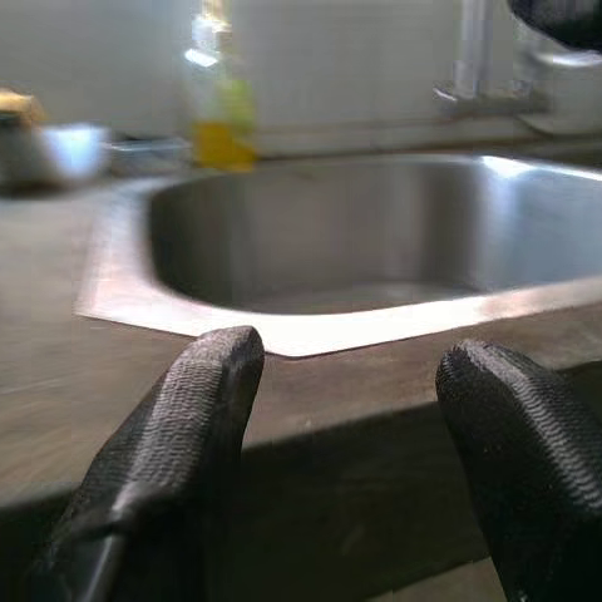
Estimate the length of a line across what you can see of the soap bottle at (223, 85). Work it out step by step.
Real span ≈ 6.4 cm
Edge pixels: (191, 88), (247, 83)
Span in the image = sqrt((247 - 191)^2 + (88 - 83)^2) = 56 px
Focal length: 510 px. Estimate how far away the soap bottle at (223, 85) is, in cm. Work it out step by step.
Depth = focal length * real span / span in the image = 510 * 6.4 / 56 = 58.3 cm
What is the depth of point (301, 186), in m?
0.640
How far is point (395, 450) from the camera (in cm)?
14.2
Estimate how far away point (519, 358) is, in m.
0.088
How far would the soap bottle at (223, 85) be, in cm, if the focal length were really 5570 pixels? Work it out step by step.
Depth = focal length * real span / span in the image = 5570 * 6.4 / 56 = 636.6 cm
